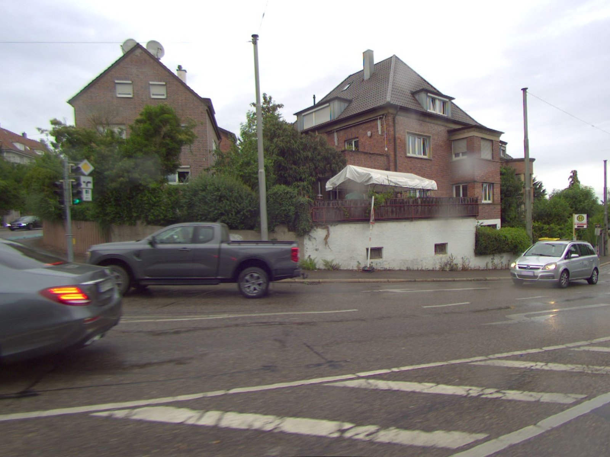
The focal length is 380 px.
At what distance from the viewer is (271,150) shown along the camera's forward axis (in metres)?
18.8

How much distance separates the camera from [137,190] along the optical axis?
16.2 metres

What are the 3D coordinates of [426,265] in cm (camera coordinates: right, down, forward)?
(552, 161, 1662)

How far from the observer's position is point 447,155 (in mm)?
24830

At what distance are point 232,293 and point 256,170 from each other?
865 centimetres

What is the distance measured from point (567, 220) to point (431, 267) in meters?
17.7

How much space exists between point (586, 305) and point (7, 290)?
10.8m

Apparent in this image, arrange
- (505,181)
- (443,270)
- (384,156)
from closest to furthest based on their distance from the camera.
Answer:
(443,270)
(384,156)
(505,181)

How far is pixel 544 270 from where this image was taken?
39.9 ft

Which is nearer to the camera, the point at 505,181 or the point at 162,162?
the point at 162,162

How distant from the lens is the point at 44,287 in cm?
401

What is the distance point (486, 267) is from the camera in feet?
60.1

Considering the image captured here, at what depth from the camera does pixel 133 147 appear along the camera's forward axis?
16.0 metres

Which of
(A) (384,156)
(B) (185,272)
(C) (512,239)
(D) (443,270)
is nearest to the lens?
(B) (185,272)

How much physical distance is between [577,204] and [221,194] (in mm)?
31578

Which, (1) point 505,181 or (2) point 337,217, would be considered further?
(1) point 505,181

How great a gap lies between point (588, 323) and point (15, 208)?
202 feet

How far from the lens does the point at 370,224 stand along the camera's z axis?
15.5 m

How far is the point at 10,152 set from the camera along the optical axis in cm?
6890

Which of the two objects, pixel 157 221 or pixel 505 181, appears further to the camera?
pixel 505 181

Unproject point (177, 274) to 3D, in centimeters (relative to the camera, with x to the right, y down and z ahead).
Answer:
(-307, 107, 935)

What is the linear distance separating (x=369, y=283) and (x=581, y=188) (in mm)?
29632

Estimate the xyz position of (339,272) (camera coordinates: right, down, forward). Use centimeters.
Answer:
(142, 174, 1527)
